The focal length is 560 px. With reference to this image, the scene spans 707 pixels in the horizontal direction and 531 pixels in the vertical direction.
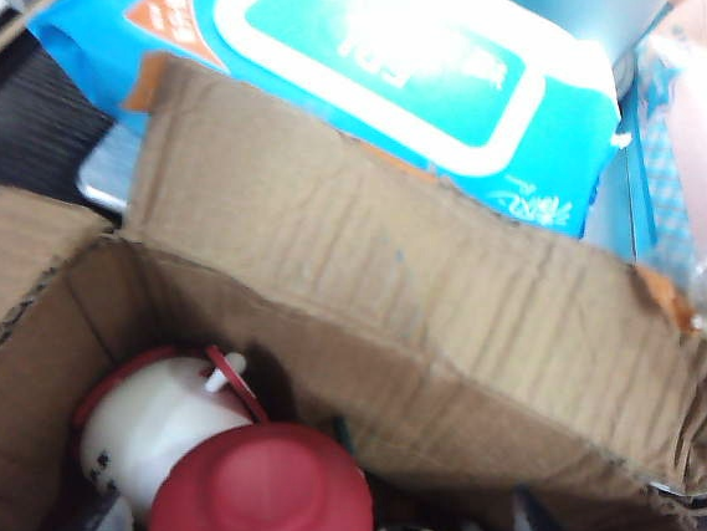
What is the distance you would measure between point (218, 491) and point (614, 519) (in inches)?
4.96

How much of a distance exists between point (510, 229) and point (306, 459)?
0.095 meters

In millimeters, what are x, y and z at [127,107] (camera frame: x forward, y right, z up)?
(164, -64, 44)

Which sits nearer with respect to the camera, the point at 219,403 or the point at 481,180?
the point at 481,180

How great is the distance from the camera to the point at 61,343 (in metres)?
0.186

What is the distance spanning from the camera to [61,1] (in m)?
0.199

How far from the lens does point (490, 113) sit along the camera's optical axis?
20.2 cm

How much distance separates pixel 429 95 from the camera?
0.199m

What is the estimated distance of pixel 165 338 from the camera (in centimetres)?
24.1

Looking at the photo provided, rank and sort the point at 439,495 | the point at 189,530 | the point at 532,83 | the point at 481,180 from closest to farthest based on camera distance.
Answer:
the point at 189,530
the point at 481,180
the point at 532,83
the point at 439,495

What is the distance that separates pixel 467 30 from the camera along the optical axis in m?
0.221

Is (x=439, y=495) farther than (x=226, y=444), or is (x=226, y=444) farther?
(x=439, y=495)

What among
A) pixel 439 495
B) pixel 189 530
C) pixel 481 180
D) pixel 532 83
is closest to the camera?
pixel 189 530

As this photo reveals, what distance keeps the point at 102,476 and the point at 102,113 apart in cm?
13.7

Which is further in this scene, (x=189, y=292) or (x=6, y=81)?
(x=6, y=81)

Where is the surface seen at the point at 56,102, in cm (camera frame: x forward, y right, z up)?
(22.7, -11.5, 6.3)

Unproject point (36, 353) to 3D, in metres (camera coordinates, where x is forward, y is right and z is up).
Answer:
(0.175, -0.096, -0.027)

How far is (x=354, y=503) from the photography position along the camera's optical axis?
0.173 meters

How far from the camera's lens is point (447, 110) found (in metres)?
0.198

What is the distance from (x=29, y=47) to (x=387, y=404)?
19.9 centimetres

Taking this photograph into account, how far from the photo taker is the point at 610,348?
17.1 centimetres

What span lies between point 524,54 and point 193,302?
0.521ft

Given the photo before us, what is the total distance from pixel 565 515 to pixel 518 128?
14.0 centimetres
